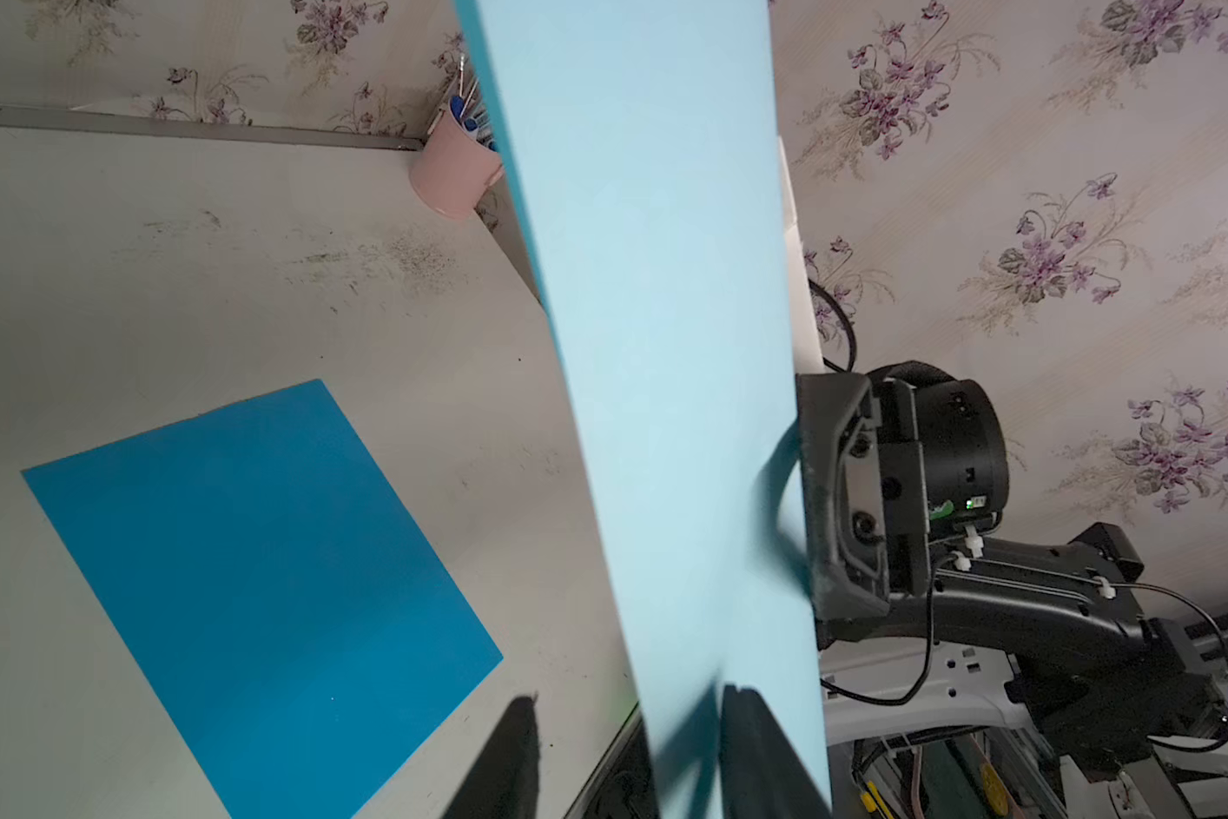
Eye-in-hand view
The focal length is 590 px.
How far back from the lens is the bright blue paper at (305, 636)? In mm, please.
435 mm
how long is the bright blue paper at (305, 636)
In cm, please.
29.7 cm
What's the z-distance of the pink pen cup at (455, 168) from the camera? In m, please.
0.764 m
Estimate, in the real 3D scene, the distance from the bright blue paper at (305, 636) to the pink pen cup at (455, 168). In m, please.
0.550 m
